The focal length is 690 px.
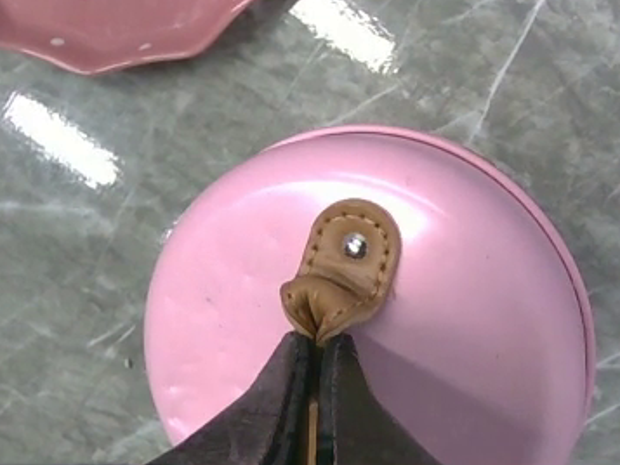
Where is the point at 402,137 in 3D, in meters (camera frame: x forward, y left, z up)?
(0.152, -0.020, 0.021)

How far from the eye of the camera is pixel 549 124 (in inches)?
11.72

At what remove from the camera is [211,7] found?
305 mm

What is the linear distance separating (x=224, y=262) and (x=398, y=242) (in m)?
0.041

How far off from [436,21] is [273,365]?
0.729 feet

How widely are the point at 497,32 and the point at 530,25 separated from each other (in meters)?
0.014

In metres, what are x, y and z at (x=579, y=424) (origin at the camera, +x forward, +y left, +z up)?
(0.150, -0.061, -0.044)

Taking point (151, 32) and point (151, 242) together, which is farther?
point (151, 242)

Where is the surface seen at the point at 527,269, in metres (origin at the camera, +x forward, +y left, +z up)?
(0.137, -0.044, -0.008)

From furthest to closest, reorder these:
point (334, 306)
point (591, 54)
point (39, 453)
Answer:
point (39, 453) > point (591, 54) > point (334, 306)

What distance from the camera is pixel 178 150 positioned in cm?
33.1

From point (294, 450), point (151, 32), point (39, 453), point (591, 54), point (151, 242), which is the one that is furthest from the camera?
point (39, 453)

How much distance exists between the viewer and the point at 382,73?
12.11 inches

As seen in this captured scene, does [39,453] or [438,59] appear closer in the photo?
[438,59]

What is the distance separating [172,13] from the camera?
0.311 m

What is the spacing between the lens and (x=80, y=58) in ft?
1.025

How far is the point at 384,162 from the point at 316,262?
0.025 metres

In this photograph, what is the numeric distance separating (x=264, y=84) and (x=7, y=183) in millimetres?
141

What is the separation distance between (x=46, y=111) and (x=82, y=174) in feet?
0.113

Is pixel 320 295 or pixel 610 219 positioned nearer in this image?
pixel 320 295

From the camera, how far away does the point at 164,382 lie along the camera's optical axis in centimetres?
16.7

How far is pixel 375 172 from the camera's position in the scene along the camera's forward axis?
0.467 ft

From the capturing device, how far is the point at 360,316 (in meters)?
0.137
